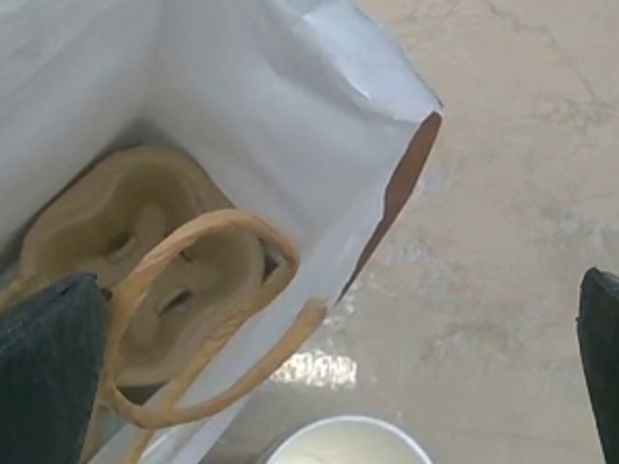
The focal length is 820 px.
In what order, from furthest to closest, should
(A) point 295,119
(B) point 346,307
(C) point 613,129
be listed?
(C) point 613,129
(B) point 346,307
(A) point 295,119

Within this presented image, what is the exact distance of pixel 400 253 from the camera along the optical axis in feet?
1.69

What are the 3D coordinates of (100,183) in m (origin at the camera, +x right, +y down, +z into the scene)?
(-0.104, -0.025, 0.413)

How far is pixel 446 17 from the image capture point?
1.886ft

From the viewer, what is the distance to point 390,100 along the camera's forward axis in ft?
0.83

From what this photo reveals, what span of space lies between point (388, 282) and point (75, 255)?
190 mm

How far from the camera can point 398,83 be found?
25.0 centimetres

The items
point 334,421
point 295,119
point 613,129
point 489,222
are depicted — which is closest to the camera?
point 295,119

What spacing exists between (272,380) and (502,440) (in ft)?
0.48

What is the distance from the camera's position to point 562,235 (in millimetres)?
550

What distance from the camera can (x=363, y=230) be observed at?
235 millimetres

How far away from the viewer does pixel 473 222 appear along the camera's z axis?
53.5cm

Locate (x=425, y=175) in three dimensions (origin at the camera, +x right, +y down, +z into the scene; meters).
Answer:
(0.077, -0.038, 0.537)

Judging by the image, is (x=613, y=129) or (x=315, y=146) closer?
(x=315, y=146)

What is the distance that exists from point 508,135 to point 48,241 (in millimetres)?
317

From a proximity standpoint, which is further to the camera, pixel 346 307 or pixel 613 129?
pixel 613 129

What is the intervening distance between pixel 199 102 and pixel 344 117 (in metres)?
0.11

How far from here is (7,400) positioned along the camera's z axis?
0.356 ft

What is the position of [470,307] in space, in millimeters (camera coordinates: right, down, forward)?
(103, 48, 519)

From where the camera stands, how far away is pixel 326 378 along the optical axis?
483 millimetres

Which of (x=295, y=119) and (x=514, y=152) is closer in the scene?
(x=295, y=119)

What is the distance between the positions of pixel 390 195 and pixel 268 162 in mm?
129

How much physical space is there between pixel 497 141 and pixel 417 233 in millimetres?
94
